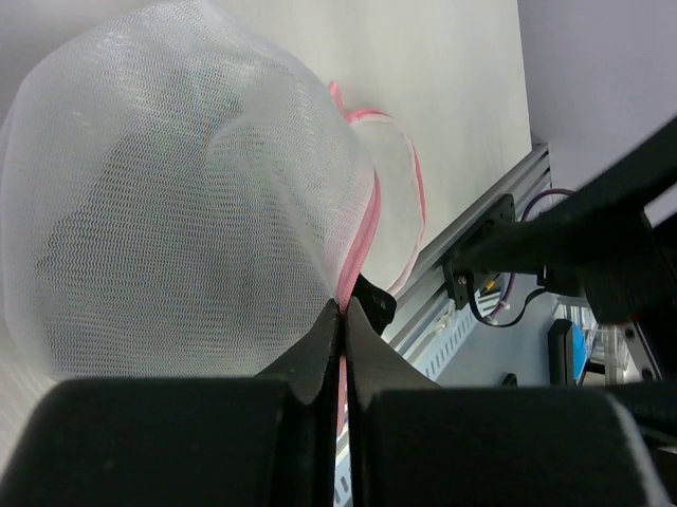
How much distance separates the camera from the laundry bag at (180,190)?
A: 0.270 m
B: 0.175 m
B: 0.175 m

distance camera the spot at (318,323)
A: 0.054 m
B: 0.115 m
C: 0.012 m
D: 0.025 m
B: 0.115 m

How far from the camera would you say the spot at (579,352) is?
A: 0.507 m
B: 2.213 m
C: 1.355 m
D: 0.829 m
D: 0.829 m

